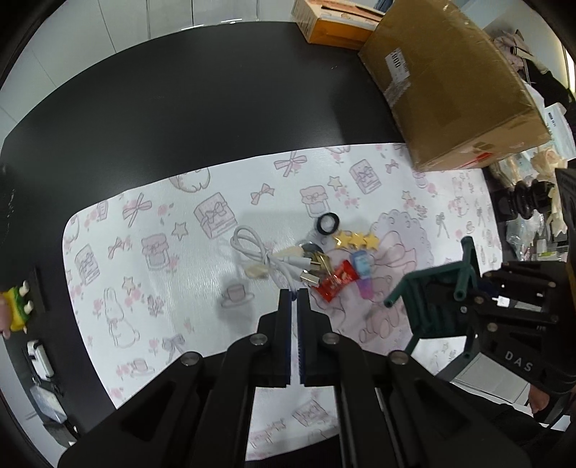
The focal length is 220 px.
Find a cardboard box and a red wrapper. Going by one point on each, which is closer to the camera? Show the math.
Cardboard box: at (460, 106), depth ~ 16.3 cm
Red wrapper: at (345, 273), depth ~ 22.2 cm
Depths: 16.3 < 22.2
Closer to the camera: cardboard box
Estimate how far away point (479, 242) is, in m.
0.308
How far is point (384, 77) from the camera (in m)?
0.259
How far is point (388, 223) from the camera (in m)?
0.257
